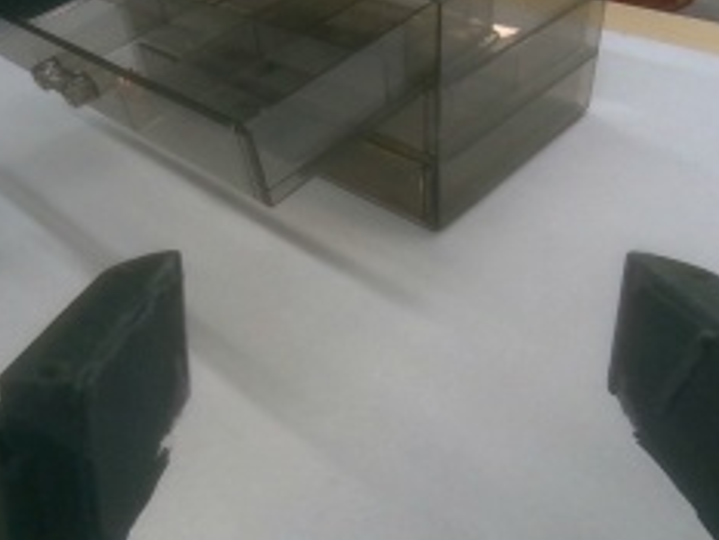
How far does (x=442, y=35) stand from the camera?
0.782 feet

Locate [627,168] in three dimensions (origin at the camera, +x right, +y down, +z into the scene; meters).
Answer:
(0.129, -0.049, 0.325)

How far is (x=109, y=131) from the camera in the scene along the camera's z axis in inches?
15.26

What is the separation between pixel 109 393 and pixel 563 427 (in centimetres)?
18.3

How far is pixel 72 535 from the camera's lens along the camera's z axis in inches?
2.72

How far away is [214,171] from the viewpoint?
0.227 m

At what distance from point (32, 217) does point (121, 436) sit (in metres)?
0.294

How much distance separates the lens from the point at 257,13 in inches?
11.83

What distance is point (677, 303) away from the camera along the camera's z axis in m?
0.084

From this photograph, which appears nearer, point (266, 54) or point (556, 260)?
point (556, 260)

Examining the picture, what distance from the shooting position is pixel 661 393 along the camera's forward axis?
8.7 cm

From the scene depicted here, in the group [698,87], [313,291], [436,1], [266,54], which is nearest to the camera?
[436,1]

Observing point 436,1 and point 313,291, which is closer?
point 436,1

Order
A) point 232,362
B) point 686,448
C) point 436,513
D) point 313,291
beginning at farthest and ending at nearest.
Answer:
1. point 313,291
2. point 232,362
3. point 436,513
4. point 686,448

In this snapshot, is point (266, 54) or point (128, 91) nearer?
point (128, 91)

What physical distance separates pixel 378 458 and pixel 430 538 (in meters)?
0.031

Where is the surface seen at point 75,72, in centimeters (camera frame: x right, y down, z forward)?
(-11.2, -7.8, 25.8)

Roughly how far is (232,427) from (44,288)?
0.121 meters

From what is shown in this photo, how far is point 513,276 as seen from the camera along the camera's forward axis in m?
0.276

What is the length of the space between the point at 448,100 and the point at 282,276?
100 millimetres

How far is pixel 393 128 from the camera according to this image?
0.281 metres

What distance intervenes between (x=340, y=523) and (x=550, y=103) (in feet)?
0.730

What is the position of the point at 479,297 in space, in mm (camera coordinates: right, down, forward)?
(48, 11, 269)
